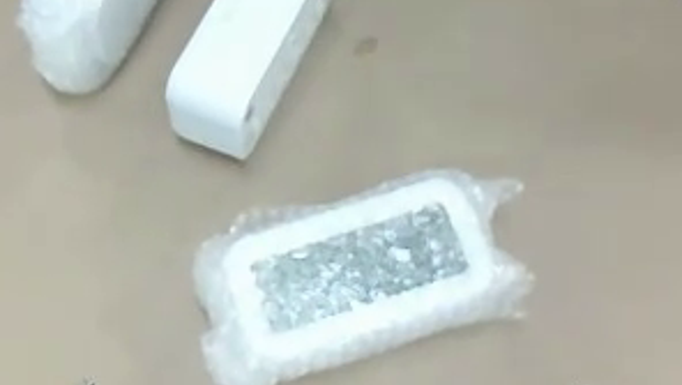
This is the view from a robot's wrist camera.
**Which of the two, the bare white clock near (252, 42) or the brown counter, is further from the camera?**
the brown counter

**To pick up the bubble-wrapped clock near (360, 270), how wide is it across?**
I'd estimate 0.081 m.

**Measure longest side of the bubble-wrapped clock near (360, 270).**
I'd guess 0.154 m.

**Roughly how far is the bubble-wrapped clock near (360, 270) from the bare white clock near (252, 42) in the actual scene?**
Close to 0.139 m.

